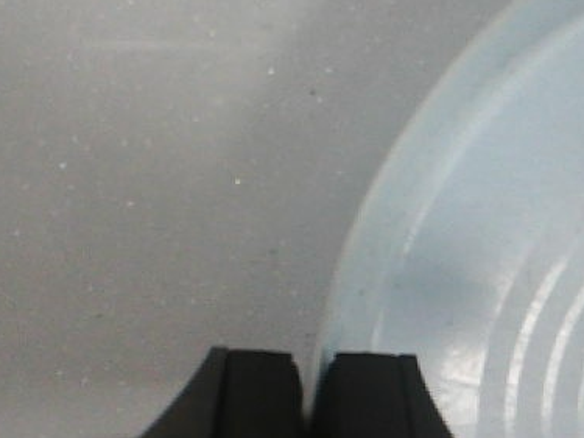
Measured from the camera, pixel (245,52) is 12.6 cm away.
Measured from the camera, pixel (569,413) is 13.4 cm away.
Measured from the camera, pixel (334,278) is 13.2 cm away.
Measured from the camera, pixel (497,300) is 13.1 cm away.
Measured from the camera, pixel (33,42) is 12.3 cm away.
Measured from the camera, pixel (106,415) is 13.4 cm away.
